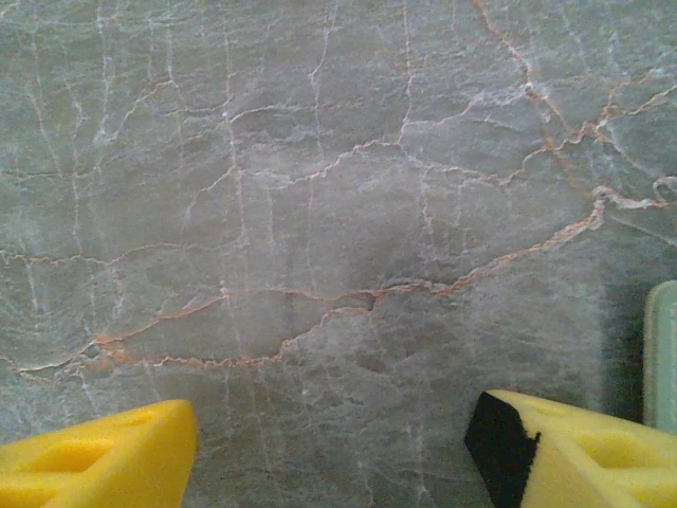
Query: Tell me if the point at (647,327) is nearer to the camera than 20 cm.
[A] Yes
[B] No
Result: A
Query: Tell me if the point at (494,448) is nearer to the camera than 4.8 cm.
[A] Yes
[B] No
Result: B
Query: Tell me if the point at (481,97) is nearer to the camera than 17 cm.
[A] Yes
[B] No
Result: A
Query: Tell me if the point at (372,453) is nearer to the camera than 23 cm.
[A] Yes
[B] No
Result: A
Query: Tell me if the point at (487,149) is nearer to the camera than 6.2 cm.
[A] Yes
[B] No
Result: B
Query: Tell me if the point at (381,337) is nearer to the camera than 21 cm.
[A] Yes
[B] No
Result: A
